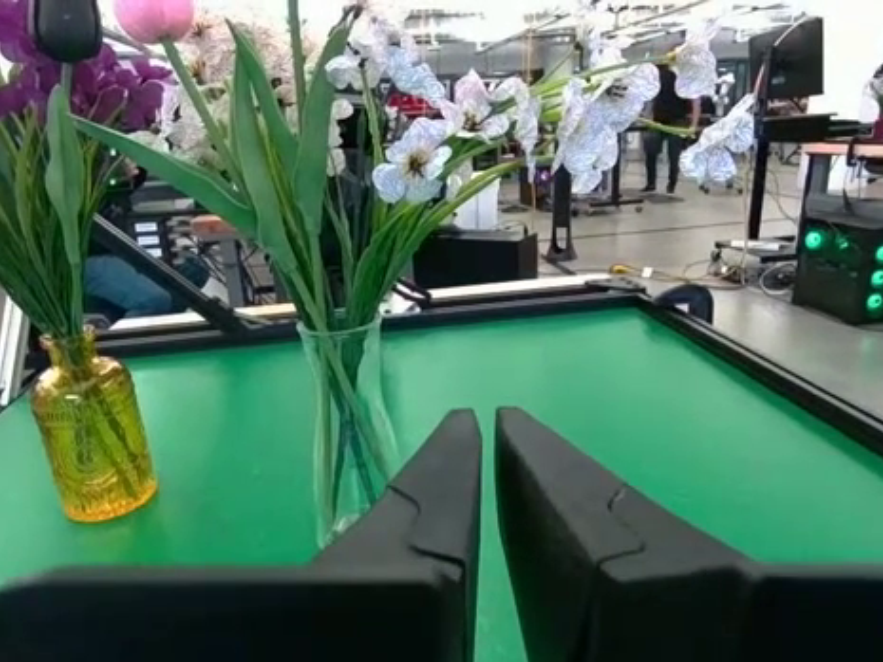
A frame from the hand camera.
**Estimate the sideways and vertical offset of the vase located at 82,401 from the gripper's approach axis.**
236 mm to the left, 131 mm down

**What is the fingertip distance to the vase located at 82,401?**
387 mm

